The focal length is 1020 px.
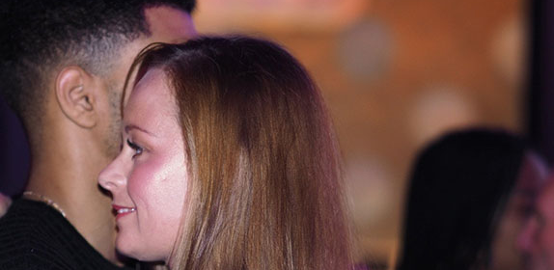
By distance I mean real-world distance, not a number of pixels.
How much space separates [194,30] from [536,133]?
9.74 ft

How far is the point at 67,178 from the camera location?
1751 millimetres

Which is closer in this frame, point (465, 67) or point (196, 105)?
point (196, 105)

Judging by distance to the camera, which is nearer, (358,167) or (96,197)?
(96,197)

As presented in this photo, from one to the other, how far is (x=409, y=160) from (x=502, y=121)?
0.60 meters

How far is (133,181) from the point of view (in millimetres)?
1438

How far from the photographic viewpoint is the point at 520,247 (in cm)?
285

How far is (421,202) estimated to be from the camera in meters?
2.73

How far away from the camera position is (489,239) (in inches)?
108

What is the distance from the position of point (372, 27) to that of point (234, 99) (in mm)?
4981

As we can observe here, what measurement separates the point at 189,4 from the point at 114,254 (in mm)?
491

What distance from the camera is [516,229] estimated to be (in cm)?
287

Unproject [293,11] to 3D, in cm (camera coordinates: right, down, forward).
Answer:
(10, -77, 634)

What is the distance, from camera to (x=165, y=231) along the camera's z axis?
1.45 metres

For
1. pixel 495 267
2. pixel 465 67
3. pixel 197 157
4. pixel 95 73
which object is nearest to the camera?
pixel 197 157

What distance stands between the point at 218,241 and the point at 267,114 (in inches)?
7.4

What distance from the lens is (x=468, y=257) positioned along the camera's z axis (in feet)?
8.82

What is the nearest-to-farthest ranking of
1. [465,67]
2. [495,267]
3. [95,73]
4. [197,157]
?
1. [197,157]
2. [95,73]
3. [495,267]
4. [465,67]

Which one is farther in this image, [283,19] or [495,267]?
[283,19]

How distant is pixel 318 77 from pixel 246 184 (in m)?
4.99

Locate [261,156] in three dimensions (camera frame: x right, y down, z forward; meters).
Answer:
(-0.02, 0.03, 1.40)

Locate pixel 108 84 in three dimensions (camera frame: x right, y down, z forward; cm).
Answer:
(-29, -9, 176)

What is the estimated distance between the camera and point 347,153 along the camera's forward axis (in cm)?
627
